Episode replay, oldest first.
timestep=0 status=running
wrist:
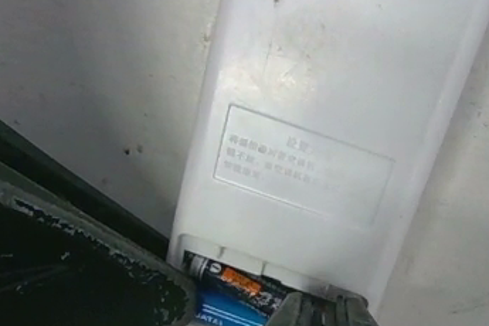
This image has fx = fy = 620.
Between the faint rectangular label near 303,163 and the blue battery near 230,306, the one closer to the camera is the faint rectangular label.
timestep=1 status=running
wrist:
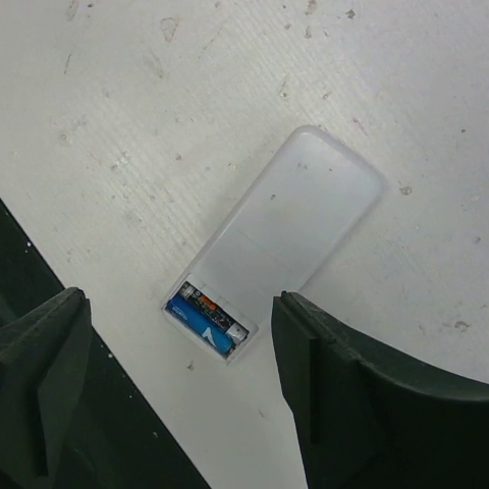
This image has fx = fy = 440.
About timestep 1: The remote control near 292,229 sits twenty-three centimetres from the camera.
